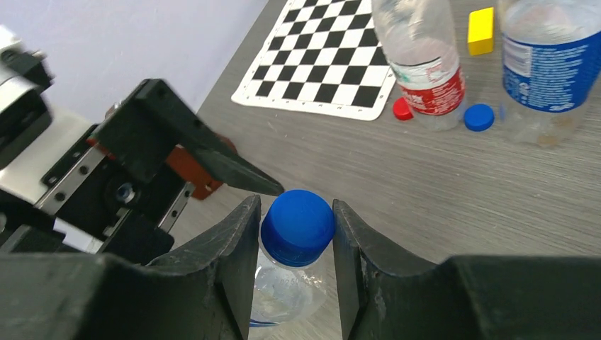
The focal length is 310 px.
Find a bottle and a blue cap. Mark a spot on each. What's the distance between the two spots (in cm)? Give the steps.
Bottle: pixel (549, 27), depth ≈ 19.6 cm
Blue cap: pixel (297, 228), depth ≈ 12.5 cm
Difference in the image plane ≈ 19.9 cm
Depth difference = 19.6 - 12.5 = 7.1 cm
Total distance = √(difference in the image plane² + depth difference²) = √(19.9² + 7.1²) = 21.1 cm
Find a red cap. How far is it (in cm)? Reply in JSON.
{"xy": [399, 109], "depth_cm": 39.9}
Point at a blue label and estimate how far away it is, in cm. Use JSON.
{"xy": [549, 71], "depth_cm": 22.1}
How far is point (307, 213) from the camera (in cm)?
12.9
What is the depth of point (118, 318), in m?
0.039
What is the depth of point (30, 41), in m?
0.515
